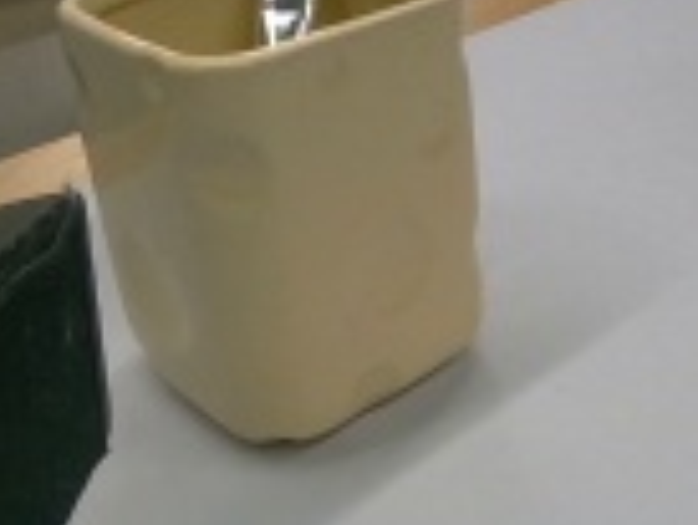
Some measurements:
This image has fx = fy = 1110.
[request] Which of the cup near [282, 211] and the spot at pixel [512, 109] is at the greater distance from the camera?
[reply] The spot at pixel [512, 109].
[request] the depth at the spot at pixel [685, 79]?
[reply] 47.1 cm.
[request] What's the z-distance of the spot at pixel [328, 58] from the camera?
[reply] 24.3 cm.
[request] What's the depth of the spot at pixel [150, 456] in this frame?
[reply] 30.1 cm.
